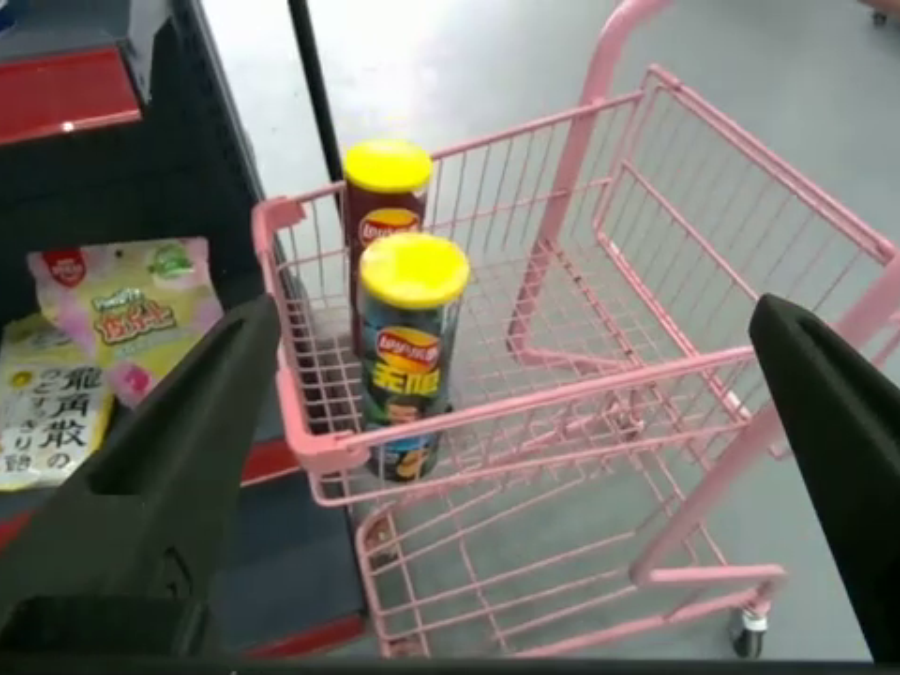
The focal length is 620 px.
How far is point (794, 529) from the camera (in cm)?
115.8
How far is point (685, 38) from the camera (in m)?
2.745
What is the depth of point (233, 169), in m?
0.747
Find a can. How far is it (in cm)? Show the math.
Position in the image: (389, 165)
Edge pixels: (345, 217), (422, 220)
Apparent size = sqrt((422 - 345)^2 + (220 - 217)^2) = 77 px
Physical size ≈ 6.1 cm
Depth = focal length * physical size / apparent size = 620 * 6.1 / 77 = 49.1 cm
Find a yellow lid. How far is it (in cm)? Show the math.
Position in the image: (415, 269)
Edge pixels: (360, 270), (469, 270)
Apparent size = 469 - 360 = 109 px
Physical size ≈ 6.6 cm
Depth = focal length * physical size / apparent size = 620 * 6.6 / 109 = 37.5 cm
